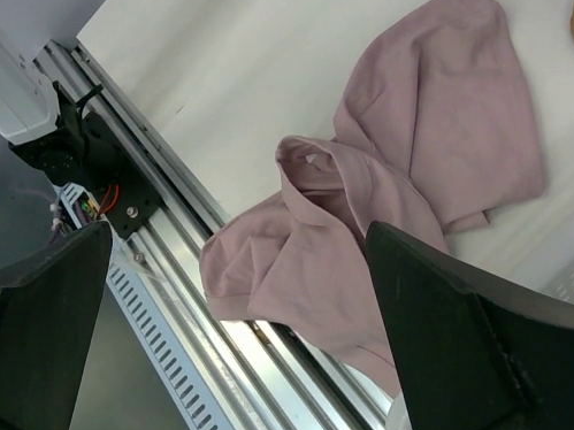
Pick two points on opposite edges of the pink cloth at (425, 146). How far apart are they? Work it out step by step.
Actual size ≈ 32.5 cm
Edges: (293, 329), (508, 32)
Size in the image = √((508 − 293)² + (329 − 32)²) = 367 px
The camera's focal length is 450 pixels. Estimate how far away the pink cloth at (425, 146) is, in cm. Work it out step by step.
Distance from the camera = focal length × actual size ÷ size in the image = 450 × 32.5 ÷ 367 = 39.9 cm
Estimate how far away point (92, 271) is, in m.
0.131
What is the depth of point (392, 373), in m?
0.349
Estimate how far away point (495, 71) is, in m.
0.400
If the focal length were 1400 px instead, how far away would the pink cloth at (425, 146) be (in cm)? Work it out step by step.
Distance from the camera = focal length × actual size ÷ size in the image = 1400 × 32.5 ÷ 367 = 124.0 cm
